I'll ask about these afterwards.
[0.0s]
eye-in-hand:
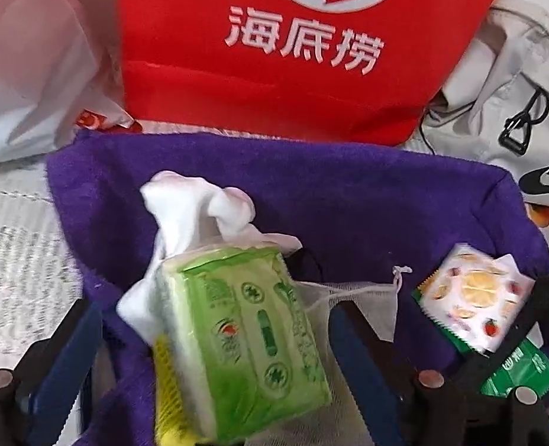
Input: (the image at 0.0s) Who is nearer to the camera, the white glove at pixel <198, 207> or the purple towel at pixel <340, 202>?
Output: The white glove.
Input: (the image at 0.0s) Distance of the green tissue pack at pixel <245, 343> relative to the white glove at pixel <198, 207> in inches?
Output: 2.5 inches.
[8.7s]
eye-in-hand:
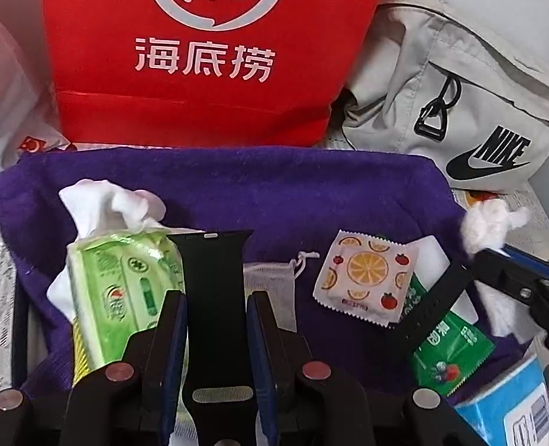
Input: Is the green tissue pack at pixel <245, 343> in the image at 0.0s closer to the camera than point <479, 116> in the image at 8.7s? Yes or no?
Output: Yes.
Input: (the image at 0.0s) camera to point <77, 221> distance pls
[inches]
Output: 6.1 inches.
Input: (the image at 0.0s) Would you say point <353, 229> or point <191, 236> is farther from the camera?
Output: Point <353, 229>.
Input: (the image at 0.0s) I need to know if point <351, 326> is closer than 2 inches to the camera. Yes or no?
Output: No.
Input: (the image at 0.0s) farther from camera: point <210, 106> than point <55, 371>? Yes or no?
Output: Yes.
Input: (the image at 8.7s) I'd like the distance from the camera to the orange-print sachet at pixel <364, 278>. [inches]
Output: 9.7 inches.
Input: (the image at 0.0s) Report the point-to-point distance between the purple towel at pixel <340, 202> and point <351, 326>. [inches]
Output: 6.3 inches.
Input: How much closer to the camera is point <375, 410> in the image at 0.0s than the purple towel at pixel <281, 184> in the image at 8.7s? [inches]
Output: 8.3 inches.
